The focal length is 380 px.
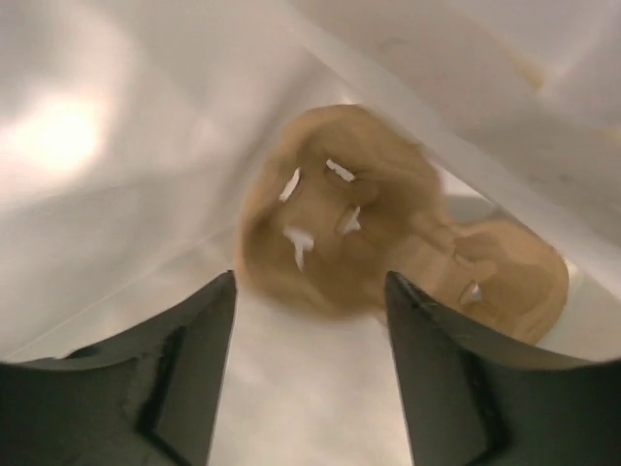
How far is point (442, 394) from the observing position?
0.281 feet

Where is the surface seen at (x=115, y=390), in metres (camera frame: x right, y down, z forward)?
(-0.031, 0.026, 0.060)

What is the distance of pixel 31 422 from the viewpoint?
4.7cm

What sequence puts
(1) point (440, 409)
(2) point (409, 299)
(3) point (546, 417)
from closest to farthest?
1. (3) point (546, 417)
2. (1) point (440, 409)
3. (2) point (409, 299)

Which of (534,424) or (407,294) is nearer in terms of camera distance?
(534,424)

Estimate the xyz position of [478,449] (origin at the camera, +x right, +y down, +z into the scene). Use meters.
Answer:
(0.032, 0.042, 0.072)

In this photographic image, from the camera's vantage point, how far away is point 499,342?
8.3 cm

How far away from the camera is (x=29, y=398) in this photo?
0.153 ft

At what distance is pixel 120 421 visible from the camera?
63 mm

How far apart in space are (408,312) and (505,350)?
40 mm

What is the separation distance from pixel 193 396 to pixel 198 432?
0.012 metres

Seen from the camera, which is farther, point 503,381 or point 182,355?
point 182,355

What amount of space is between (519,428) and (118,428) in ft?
0.215

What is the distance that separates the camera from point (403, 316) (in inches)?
4.79

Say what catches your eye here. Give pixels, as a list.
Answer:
- blurred brown moulded-pulp carrier (330, 214)

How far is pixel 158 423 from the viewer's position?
76mm

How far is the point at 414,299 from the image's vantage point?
11.3cm

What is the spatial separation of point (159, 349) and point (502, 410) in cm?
6.4
